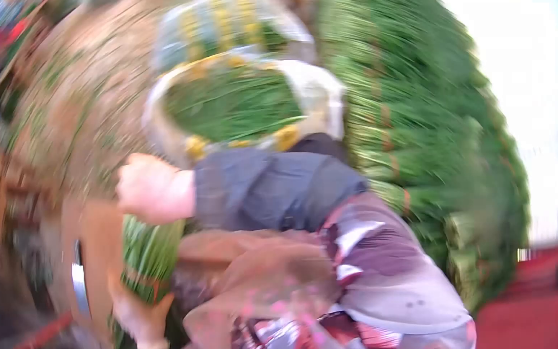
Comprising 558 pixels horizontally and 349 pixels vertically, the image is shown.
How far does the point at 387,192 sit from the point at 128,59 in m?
1.37

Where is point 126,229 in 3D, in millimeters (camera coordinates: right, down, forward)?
(-253, 92, 295)

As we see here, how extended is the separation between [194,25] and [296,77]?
0.49 metres

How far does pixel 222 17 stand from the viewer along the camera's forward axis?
2.221 feet

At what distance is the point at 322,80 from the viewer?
523 mm

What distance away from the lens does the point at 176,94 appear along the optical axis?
2.110 ft

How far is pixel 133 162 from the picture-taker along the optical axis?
0.784ft

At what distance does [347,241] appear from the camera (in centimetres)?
20.2

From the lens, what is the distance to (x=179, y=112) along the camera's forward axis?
642mm

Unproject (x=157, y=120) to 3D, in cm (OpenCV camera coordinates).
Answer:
(-38.0, -16.8, 60.4)

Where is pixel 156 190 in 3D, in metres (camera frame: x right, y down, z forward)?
(-0.139, 0.018, 0.225)

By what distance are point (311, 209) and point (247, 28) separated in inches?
30.88

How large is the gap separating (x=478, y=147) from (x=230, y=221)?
94.3 cm

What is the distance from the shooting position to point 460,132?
635 millimetres

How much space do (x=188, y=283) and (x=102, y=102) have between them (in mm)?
1024

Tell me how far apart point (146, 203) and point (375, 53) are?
2.716ft

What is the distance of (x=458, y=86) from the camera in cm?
70.6

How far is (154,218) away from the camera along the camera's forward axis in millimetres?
232
